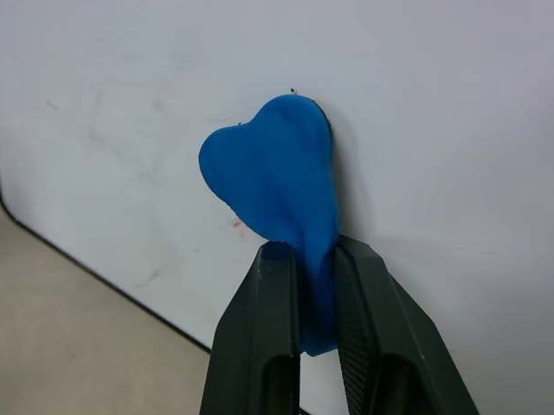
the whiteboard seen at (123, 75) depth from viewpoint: 113 millimeters.
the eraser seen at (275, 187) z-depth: 91 millimeters.
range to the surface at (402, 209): 95 millimeters.
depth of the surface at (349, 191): 100 millimeters.
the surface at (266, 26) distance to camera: 89 millimeters.
